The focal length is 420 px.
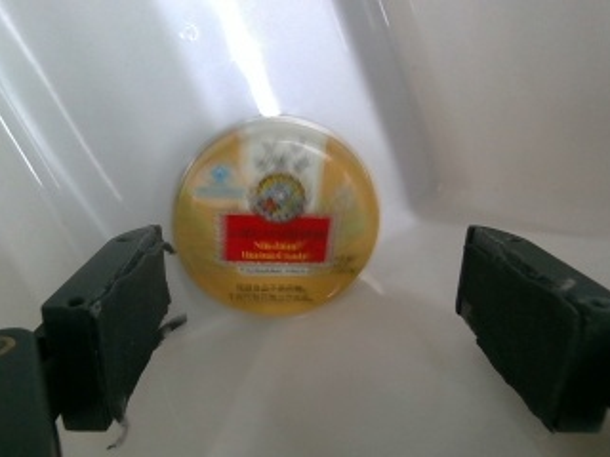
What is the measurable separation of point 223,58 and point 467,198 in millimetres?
116

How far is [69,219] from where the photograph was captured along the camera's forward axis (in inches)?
5.97

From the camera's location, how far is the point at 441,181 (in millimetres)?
186

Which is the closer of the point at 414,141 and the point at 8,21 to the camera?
the point at 8,21

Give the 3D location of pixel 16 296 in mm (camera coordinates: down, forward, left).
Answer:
(26, 151, 111)

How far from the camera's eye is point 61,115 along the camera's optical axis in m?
0.145

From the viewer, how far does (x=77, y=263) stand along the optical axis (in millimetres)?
155

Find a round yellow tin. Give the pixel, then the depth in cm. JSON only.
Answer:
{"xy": [277, 216], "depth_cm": 13.9}

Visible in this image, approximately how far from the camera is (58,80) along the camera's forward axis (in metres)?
0.143

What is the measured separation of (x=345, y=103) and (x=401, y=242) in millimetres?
63

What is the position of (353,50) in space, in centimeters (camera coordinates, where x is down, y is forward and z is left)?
(-7.2, 16.8, -1.9)

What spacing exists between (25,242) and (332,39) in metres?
0.142

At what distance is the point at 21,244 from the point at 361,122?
0.141 meters

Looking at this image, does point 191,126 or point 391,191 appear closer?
point 191,126

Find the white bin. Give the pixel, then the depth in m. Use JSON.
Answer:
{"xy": [20, 115], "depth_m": 0.141}

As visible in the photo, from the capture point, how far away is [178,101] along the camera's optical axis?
15.5cm

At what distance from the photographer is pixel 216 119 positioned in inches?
6.25

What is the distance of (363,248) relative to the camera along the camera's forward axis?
0.149 m
